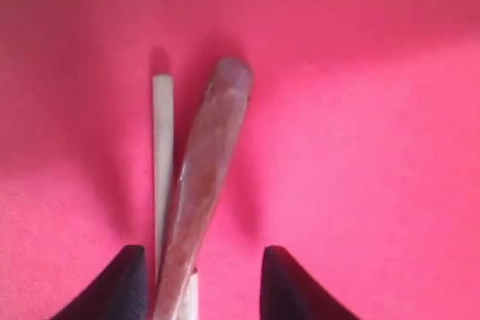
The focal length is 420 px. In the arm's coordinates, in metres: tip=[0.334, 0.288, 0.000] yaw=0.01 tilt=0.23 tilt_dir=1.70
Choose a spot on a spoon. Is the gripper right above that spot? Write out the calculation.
Spoon: pixel (191, 219)
Spot straight below the gripper: (201, 261)
Error right in the image: about -0.003 m
Error up in the image: about 0.013 m
Image right, in the arm's axes = (cos(yaw), sin(yaw)) = (cos(0.01), sin(0.01)) = (1.000, 0.010)
Image up, in the arm's axes = (-sin(yaw), cos(yaw)) = (-0.010, 1.000)
Move = error right * image right + error up * image up = -0.003 * (1.000, 0.010) + 0.013 * (-0.010, 1.000) = (-0.003, 0.013) m
Target = tip + move = (0.334, 0.288) + (-0.003, 0.013) = (0.331, 0.301) m
Length of the move = sqrt((-0.003)^2 + 0.013^2) = 0.013 m
Lined up (within 0.02 m)? 0.013 < 0.02, so yes
